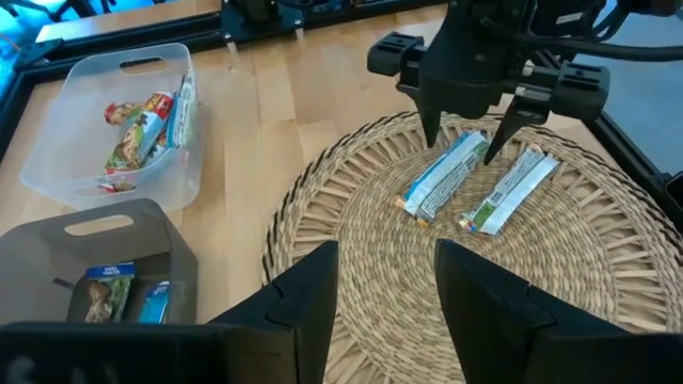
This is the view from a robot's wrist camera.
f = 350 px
Input: From the camera's point of view, is the surface at (653, 150) or the surface at (106, 317) farther away?
A: the surface at (106, 317) B: the surface at (653, 150)
Output: B
Input: Is the surface at (189, 97) less than 30 inches away from where the picture was taken?
A: No B: Yes
Output: B
Input: Estimate the camera's range to the surface at (10, 206).
A: 8.4 inches B: 29.4 inches C: 15.7 inches D: 4.5 inches
Output: C
Input: Which is nearer in depth, the surface at (176, 195) or the surface at (541, 239)?
A: the surface at (176, 195) B: the surface at (541, 239)
Output: B
Input: What's the z-distance of the surface at (356, 282) from the camera?
A: 12.3 inches B: 7.1 inches
Output: A
